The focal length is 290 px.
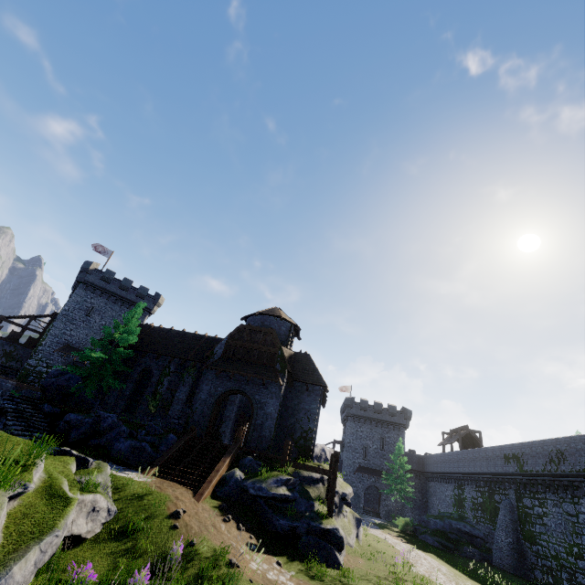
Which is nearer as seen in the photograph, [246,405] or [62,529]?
[62,529]

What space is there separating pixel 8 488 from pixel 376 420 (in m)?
54.0

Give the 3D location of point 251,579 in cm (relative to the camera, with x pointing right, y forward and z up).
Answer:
(-138, 991, -974)

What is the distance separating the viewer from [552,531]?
2333 cm

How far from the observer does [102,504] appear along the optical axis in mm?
9398

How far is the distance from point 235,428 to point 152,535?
2195 centimetres

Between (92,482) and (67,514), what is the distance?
3.04 m

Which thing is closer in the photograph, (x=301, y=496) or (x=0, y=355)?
(x=301, y=496)

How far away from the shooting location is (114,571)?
26.4 ft

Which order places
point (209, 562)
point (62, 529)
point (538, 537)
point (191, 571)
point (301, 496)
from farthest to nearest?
point (538, 537) → point (301, 496) → point (209, 562) → point (191, 571) → point (62, 529)

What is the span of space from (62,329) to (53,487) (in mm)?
38381

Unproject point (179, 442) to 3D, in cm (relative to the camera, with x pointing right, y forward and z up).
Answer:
(-651, 1688, -867)

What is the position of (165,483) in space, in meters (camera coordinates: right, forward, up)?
(-5.80, 13.39, -8.72)

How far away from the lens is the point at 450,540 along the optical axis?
29.7 meters

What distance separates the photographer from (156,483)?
12.9 meters

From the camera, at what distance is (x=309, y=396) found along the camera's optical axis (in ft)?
80.3

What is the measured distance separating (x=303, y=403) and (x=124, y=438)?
511 inches

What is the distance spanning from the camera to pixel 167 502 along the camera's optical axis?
11.6 m

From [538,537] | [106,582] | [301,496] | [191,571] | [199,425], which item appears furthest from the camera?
[538,537]

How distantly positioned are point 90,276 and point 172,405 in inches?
1089

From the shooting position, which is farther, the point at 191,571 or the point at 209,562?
the point at 209,562

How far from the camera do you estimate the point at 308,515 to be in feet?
49.1

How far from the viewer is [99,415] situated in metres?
17.7
